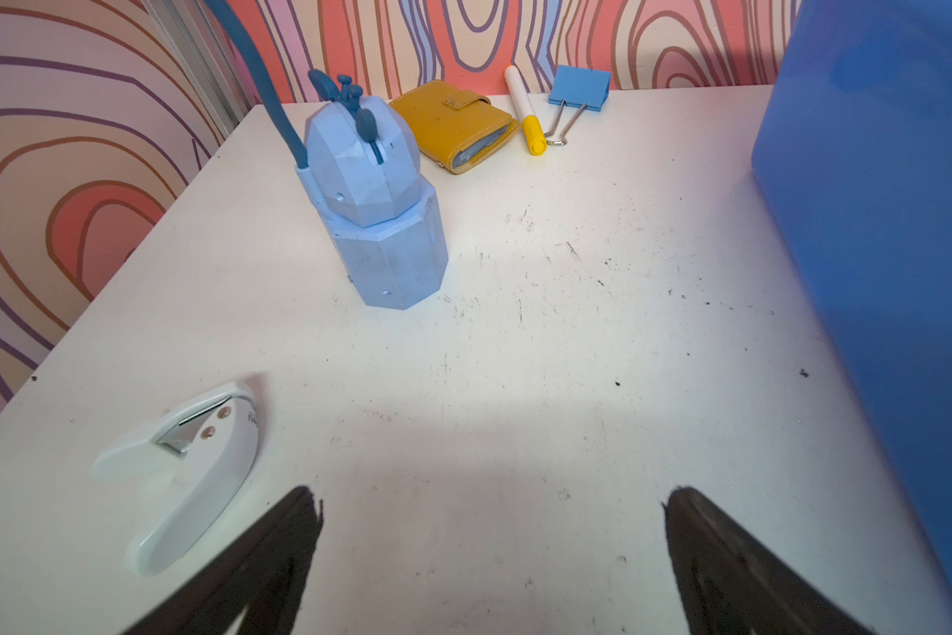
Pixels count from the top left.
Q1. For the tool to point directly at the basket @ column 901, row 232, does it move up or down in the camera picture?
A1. up

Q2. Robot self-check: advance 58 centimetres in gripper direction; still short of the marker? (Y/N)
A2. N

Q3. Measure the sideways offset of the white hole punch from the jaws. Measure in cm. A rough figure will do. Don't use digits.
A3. left: twelve centimetres

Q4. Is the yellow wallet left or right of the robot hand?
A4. left

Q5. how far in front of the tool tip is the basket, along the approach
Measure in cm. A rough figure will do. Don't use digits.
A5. eight centimetres

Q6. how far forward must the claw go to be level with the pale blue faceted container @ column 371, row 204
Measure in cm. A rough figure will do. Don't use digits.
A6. ten centimetres

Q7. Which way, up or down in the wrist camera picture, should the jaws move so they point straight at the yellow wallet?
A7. up

